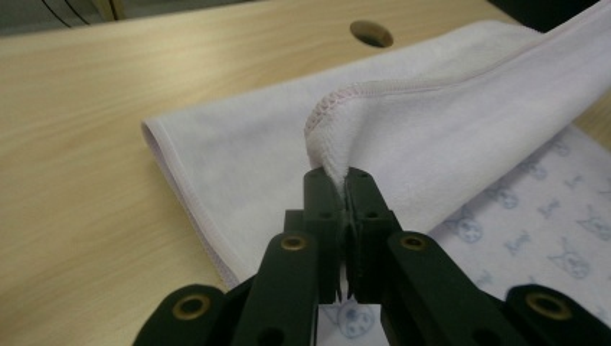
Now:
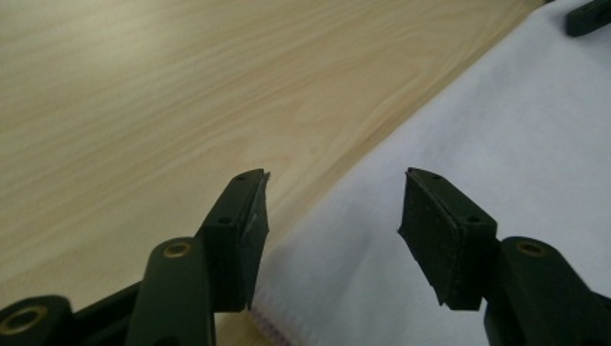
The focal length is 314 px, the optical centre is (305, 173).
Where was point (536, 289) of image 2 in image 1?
on the gripper
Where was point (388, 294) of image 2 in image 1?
out of view
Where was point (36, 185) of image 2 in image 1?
out of view
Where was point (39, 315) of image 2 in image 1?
on the gripper
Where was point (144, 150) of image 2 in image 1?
out of view
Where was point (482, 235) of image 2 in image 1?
on the gripper
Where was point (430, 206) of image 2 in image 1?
on the gripper
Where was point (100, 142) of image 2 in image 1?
out of view
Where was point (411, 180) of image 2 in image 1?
on the gripper
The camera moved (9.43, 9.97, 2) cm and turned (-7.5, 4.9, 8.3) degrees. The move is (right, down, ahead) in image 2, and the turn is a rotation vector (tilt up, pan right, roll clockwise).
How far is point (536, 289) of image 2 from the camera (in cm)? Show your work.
Match in image 1: it moves with the camera, so can't triangulate
Depth by eye ≈ 5.6 cm
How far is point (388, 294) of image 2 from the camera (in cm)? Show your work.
Match in image 1: out of view, so can't triangulate
Depth by eye ≈ 11.8 cm
